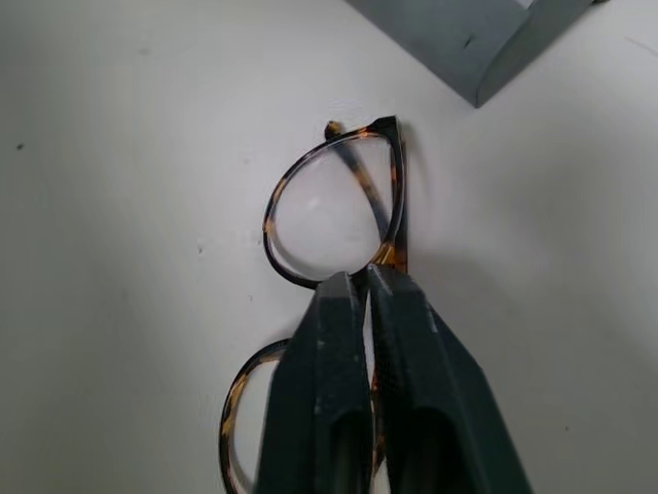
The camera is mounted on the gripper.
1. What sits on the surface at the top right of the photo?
A grey object with a pointed corner is on the pale surface.
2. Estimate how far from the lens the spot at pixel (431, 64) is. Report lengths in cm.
Around 13.7 cm.
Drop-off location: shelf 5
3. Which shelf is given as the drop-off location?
Shelf 5
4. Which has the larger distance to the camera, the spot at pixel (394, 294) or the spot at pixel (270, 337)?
The spot at pixel (270, 337) is deeper.
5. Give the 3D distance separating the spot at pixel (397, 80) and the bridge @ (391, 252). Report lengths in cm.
I'd say 6.3 cm.
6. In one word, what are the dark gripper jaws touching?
Glasses
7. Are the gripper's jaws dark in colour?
Yes, the gripper's jaws are dark.
